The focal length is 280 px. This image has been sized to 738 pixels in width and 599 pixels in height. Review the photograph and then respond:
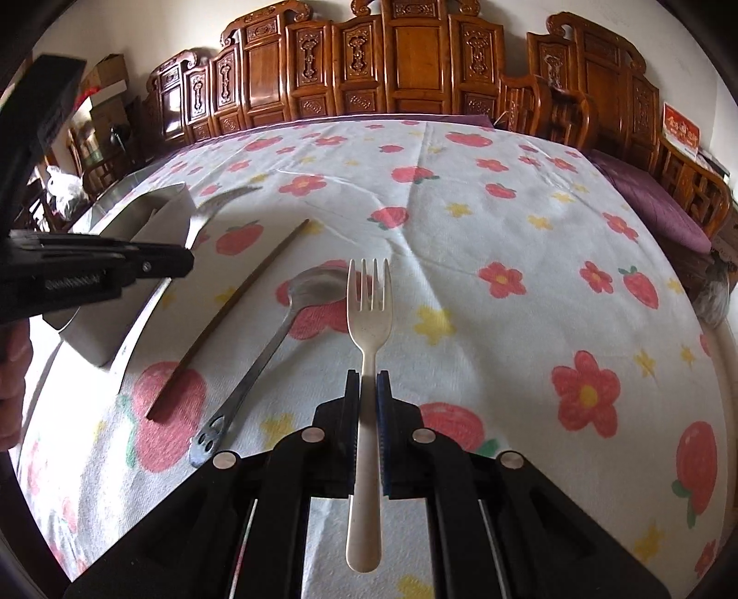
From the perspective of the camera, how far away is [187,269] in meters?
0.151

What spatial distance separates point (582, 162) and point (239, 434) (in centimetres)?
59.9

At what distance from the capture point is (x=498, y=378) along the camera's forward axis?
14.0 cm

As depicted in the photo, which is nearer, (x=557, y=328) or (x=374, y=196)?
(x=557, y=328)

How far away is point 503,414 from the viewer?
12.7 cm

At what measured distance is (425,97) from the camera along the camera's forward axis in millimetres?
880

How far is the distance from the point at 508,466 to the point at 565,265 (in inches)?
7.64

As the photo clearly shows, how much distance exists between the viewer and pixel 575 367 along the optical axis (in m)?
0.136

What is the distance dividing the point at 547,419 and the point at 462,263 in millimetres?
122

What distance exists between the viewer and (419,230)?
22.6 cm

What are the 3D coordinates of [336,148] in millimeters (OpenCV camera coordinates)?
(-46, -248, 381)

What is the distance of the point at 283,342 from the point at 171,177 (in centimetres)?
56.1

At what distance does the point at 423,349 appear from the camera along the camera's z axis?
0.156m

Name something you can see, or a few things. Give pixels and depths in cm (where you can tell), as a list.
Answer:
- purple cushion [655, 203]
- white plastic fork [370, 326]: 14.8 cm

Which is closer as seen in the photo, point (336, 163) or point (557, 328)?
point (557, 328)

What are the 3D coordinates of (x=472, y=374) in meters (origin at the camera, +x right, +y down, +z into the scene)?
(0.056, 0.034, 0.143)

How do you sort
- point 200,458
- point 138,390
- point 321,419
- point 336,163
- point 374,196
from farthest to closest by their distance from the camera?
point 336,163 → point 374,196 → point 138,390 → point 200,458 → point 321,419

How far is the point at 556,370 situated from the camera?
5.41 inches
